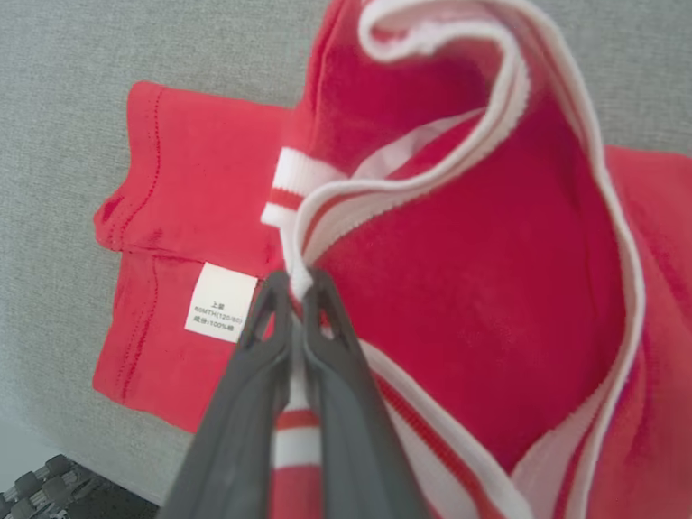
Report the depth value at the spot at [86, 175].
[1] 232 millimeters
[2] 329 millimeters
[3] 163 millimeters
[4] 468 millimeters
[1]
how far is it the spot at [544, 301] to the spot at [537, 214]
[1] 65 millimeters
[2] 31 millimeters
[2]
I want to know how far the spot at [240, 262] is from the camera.
[1] 384 millimeters
[2] 193 millimeters
[2]
Estimate how far from the lens the spot at [463, 278] is.
[1] 73 millimeters
[2] 158 millimeters
[2]
Are the camera and the spot at [533, 428] separated by more than 100 millimeters?
[1] No
[2] Yes
[2]
Work out how far the spot at [544, 301] is from the camera's viewpoint.
[1] 92 millimeters
[2] 53 millimeters
[3] 159 millimeters
[4] 30 millimeters
[3]
Compute the norm of the vector from the spot at [533, 428] to the spot at [240, 262].
[1] 279 millimeters
[2] 593 millimeters
[3] 131 millimeters
[3]
